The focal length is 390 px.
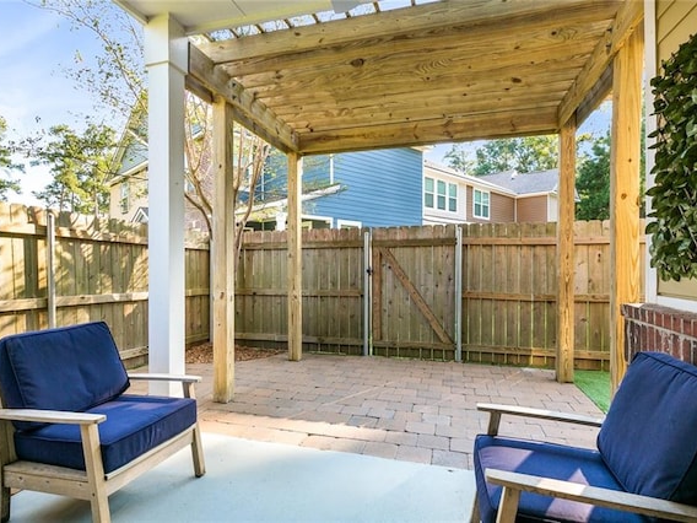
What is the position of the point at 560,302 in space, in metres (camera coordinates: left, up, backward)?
(-2.37, -0.46, -4.47)

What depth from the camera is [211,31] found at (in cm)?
307

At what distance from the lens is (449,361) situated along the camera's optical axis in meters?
5.40

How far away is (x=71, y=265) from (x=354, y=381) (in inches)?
127

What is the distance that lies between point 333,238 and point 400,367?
2138mm

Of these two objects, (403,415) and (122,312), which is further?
(122,312)

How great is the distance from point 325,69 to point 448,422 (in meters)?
3.20

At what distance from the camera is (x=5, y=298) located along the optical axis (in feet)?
10.7

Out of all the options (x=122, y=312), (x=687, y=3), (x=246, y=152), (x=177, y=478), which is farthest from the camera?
(x=246, y=152)

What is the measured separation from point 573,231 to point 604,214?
7.50 meters

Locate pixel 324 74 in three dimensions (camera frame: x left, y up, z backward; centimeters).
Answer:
(22, 170, -355)

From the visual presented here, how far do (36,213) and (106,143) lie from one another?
4367 millimetres

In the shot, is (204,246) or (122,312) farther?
(204,246)

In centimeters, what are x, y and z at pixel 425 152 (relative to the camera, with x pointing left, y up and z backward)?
(-233, 331, -1201)

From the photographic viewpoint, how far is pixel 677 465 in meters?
1.24

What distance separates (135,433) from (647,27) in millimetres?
3487

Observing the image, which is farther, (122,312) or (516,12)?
(122,312)

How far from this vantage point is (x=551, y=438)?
9.67ft

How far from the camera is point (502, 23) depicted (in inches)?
111

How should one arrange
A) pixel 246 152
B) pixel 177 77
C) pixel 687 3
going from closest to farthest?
pixel 687 3 < pixel 177 77 < pixel 246 152

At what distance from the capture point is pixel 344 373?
15.5 ft

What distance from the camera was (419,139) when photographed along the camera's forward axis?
4949 mm

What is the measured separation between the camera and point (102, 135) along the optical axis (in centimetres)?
705
